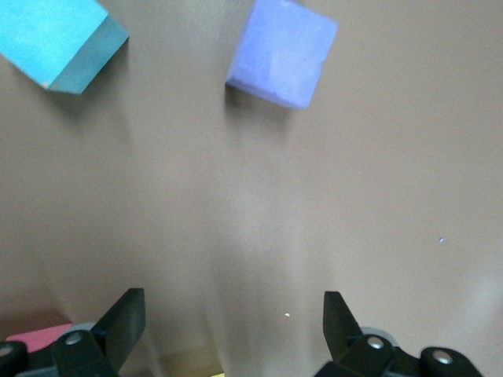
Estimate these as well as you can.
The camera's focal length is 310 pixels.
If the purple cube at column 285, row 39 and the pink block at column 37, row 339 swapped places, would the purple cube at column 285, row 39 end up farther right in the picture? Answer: No.
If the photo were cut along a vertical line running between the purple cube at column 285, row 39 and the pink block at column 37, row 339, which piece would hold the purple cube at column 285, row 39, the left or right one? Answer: Right.
